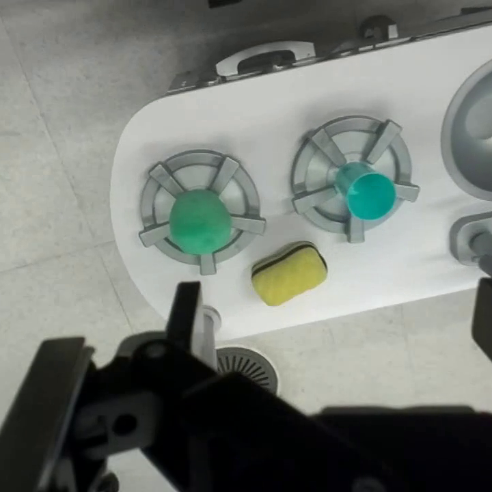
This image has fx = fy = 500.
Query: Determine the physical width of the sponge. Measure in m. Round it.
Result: 0.05m.
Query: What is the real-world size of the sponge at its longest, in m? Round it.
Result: 0.08m.
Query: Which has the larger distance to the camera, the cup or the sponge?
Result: The sponge.
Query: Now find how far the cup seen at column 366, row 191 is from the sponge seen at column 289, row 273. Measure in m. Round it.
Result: 0.14m.
